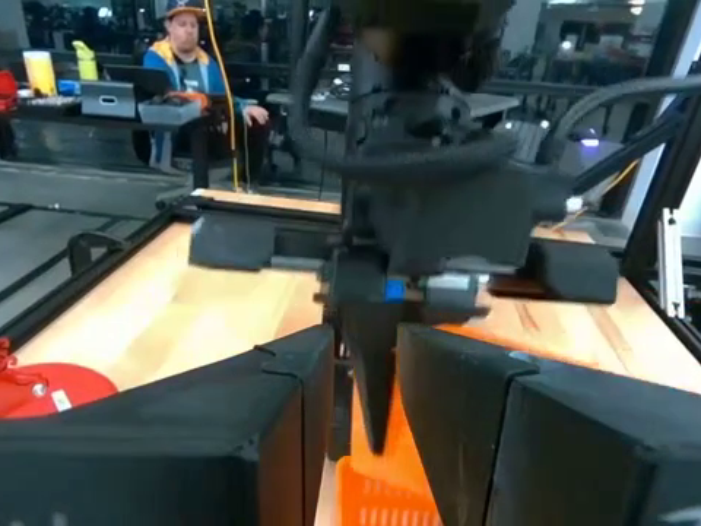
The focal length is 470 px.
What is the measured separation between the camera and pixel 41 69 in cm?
225.9

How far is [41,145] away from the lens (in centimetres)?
353.5

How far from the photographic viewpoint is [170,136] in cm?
238.0

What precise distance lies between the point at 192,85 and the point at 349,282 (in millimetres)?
2421

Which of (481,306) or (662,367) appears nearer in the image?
(481,306)

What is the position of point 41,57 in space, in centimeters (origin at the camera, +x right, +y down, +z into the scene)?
(-153.8, -102.2, 225.0)

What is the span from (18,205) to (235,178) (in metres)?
1.674

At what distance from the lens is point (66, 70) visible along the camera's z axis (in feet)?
8.423

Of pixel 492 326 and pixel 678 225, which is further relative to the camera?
pixel 678 225

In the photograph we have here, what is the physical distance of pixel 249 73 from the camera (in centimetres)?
315.1

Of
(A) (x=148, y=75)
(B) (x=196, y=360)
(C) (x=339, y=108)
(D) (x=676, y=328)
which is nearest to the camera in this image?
(B) (x=196, y=360)

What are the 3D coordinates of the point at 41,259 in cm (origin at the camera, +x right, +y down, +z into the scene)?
(-169.0, -2.0, 247.1)

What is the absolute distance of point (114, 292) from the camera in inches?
23.78

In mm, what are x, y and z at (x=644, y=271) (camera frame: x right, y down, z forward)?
(463, 13, 768)

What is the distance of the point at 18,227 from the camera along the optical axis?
2.849 metres

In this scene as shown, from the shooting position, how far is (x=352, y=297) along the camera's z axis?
20.3cm

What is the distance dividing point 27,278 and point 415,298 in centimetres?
262.2

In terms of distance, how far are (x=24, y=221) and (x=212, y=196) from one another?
2715mm

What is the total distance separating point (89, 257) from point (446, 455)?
0.714 metres

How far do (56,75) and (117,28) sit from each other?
0.883 metres

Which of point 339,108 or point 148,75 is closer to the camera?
point 339,108

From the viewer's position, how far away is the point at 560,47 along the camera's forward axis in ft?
10.467

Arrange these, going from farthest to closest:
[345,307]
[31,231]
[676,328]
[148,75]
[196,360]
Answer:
[31,231] → [148,75] → [676,328] → [196,360] → [345,307]
